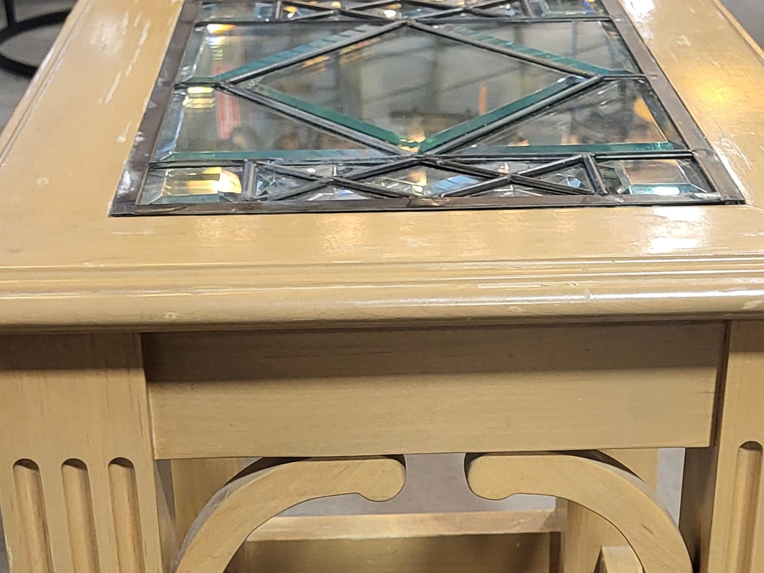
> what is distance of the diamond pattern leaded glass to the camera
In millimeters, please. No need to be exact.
1315 mm
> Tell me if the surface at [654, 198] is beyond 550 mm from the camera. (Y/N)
Y
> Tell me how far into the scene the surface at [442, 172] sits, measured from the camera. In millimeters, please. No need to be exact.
1230 mm
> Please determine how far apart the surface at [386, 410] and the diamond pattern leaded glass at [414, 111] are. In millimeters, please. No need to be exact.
230 mm
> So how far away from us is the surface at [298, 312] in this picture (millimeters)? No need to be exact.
1108 mm
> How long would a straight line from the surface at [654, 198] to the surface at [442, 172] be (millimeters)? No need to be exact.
116 mm
